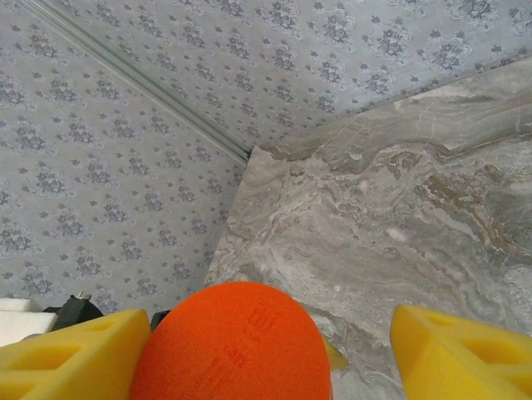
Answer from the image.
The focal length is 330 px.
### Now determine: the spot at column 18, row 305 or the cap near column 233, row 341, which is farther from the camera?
the spot at column 18, row 305

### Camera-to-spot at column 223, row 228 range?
86.2 cm

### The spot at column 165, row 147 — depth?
77.3 cm

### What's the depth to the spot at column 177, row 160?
79.0 cm

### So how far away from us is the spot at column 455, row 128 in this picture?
46.1 cm

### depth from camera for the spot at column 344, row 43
52.1 cm

